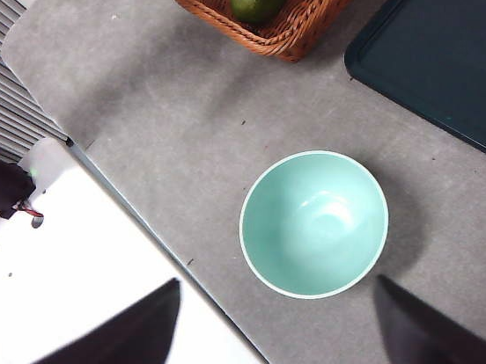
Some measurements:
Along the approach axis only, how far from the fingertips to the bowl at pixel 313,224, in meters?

The fingertips would come level with the bowl at pixel 313,224 after a forward move of 0.23m.

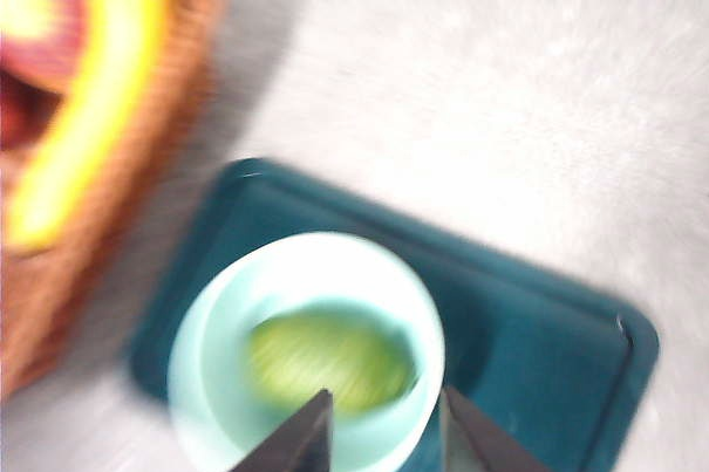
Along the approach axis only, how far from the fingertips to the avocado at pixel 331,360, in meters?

The fingertips would come level with the avocado at pixel 331,360 after a forward move of 0.11m.

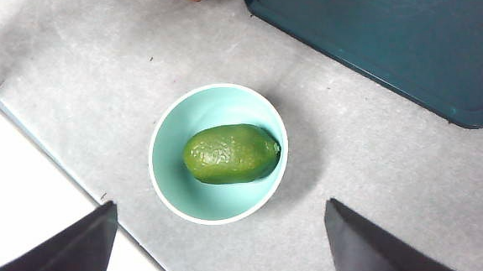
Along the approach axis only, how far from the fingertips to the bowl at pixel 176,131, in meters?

The fingertips would come level with the bowl at pixel 176,131 after a forward move of 0.22m.

